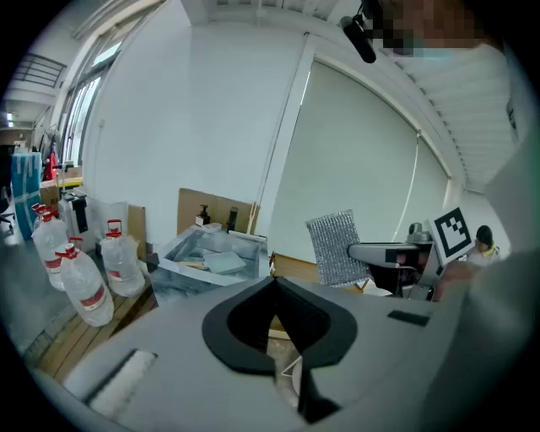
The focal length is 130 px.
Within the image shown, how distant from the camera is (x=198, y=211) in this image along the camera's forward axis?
856 millimetres

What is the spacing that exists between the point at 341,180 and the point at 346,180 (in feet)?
0.170

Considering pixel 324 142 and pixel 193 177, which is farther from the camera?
pixel 324 142

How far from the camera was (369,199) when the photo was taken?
1033 mm

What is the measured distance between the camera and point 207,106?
2.306 ft

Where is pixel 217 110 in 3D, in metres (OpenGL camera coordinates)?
(-0.388, 0.749, -0.718)

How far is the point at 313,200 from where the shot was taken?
1.004 meters

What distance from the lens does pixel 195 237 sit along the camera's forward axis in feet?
2.383

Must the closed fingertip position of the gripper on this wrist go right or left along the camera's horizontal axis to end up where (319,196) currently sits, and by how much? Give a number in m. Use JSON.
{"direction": "right", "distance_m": 0.380}

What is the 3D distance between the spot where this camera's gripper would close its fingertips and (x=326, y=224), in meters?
0.148

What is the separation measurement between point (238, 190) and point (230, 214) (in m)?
0.198

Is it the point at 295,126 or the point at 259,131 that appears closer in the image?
the point at 259,131

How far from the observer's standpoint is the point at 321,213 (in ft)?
3.385

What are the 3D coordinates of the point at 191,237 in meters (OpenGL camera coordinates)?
(-0.471, -0.132, -0.669)

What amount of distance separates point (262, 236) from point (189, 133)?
3.056 feet

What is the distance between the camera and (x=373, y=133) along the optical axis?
35.23 inches

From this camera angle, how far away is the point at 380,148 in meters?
0.929

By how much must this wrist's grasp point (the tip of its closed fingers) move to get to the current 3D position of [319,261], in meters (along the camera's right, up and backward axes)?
(0.076, -0.029, -0.099)

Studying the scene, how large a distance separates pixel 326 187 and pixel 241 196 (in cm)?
67.0

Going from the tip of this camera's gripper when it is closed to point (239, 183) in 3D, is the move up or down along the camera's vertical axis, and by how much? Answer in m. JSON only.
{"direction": "up", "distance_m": 0.272}

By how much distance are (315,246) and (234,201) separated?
0.735 metres

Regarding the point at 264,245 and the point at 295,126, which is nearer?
the point at 264,245

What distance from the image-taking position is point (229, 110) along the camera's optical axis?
728mm

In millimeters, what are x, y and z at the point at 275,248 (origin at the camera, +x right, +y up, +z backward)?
(33, -293, -1090)

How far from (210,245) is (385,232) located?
167.7 cm
